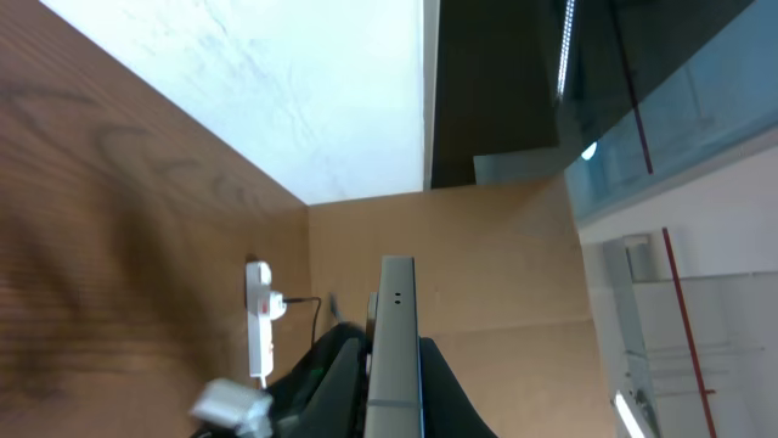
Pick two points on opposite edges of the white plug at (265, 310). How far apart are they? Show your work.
Actual size ~ 20.8 cm
Opposite edges: (263, 261), (269, 374)
Size in the image = sqrt((269 - 263)**2 + (374 - 261)**2) = 113 px
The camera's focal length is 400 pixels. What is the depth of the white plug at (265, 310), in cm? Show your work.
Depth = focal length * actual size / size in the image = 400 * 20.8 / 113 = 73.6 cm
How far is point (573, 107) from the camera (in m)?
0.794
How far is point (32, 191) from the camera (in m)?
0.335
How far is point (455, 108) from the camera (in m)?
0.750
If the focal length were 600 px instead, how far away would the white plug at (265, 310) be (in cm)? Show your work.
Depth = focal length * actual size / size in the image = 600 * 20.8 / 113 = 110.4 cm
